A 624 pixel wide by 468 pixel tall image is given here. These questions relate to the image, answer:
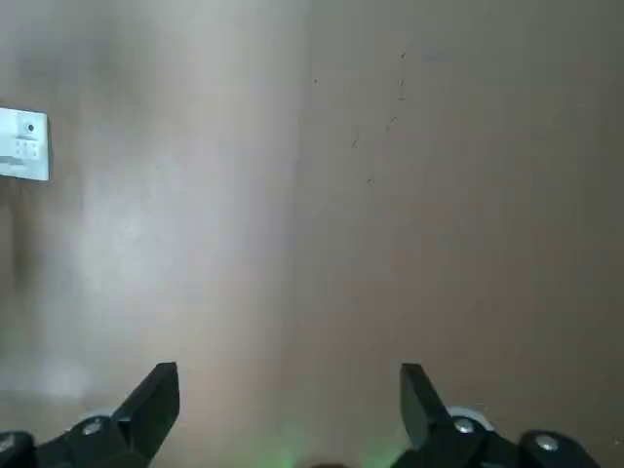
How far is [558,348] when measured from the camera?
58.5cm

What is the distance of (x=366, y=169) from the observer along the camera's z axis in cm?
54.5

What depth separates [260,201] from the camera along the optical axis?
0.56m

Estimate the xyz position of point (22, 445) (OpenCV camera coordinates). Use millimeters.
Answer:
(-70, 51, 91)

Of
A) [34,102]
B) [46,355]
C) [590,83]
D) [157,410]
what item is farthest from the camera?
[46,355]

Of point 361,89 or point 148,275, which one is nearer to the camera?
point 361,89

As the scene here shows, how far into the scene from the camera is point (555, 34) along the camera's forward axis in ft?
1.62

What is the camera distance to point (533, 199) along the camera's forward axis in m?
0.54

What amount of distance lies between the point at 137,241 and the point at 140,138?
15.6cm

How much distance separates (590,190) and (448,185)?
20.1 cm

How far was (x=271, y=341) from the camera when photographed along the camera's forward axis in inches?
24.10

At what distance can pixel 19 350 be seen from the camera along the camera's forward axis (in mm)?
638

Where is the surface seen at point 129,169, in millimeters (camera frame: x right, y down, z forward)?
(-276, -100, 564)

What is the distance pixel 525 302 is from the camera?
0.57 metres

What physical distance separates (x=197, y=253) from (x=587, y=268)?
1.930 ft

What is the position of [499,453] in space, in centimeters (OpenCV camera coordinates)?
(4.7, 5.5, 9.3)

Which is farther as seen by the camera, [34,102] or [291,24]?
[34,102]

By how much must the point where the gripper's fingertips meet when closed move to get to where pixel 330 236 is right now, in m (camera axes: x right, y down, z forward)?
(0.034, -0.053, 0.413)

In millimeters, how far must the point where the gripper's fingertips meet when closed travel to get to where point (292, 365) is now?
490

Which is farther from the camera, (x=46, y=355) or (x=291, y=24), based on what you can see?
(x=46, y=355)

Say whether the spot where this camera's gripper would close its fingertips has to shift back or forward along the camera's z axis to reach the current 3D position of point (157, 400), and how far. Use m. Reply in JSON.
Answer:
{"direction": "back", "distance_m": 0.035}

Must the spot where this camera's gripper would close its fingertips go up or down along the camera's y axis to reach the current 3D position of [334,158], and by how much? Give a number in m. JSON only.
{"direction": "up", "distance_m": 0.166}

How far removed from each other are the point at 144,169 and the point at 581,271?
26.36 inches

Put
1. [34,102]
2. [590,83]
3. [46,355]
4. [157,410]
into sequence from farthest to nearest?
[46,355] → [34,102] → [590,83] → [157,410]

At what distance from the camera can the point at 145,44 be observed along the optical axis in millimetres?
525

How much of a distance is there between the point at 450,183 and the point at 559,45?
0.22m

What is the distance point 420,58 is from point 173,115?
1.169ft
